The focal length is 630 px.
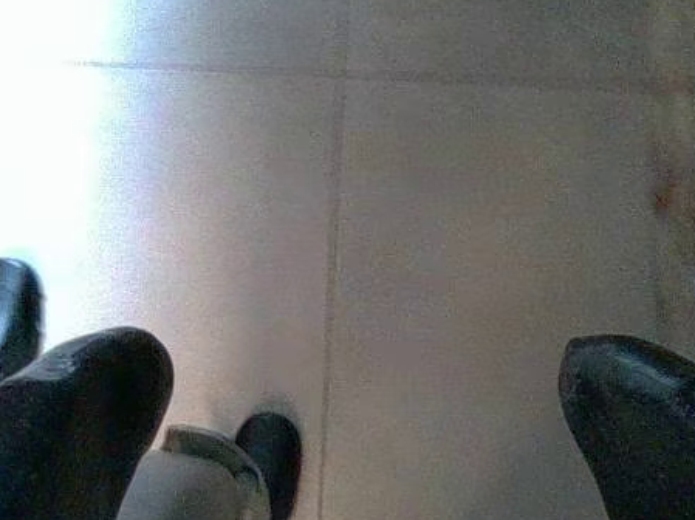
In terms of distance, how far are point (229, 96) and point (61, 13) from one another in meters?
0.197

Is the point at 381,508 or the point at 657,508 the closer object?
the point at 657,508

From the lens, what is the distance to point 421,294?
24.79 inches

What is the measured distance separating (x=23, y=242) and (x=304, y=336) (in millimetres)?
298

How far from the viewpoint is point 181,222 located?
2.050ft

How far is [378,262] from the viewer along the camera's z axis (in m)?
0.631

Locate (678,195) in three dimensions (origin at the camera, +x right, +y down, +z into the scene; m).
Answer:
(0.338, -0.065, 0.656)

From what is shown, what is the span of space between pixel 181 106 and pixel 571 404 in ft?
1.985

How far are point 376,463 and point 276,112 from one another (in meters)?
0.366

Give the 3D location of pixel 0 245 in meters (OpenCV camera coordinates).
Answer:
(-0.349, -0.015, 0.617)

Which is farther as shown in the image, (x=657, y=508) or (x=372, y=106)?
(x=372, y=106)

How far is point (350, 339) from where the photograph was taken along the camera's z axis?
62.2 centimetres

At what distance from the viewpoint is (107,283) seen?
2.027ft

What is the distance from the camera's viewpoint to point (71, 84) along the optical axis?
2.086 feet

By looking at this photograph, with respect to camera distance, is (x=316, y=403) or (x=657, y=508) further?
(x=316, y=403)

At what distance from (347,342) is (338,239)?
0.104m

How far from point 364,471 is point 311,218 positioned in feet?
0.838

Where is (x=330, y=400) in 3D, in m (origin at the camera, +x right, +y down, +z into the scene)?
(-0.017, 0.139, 0.616)

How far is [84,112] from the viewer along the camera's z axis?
63.3cm

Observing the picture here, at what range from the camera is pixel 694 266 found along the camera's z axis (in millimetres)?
649

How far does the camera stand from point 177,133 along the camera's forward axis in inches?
25.01
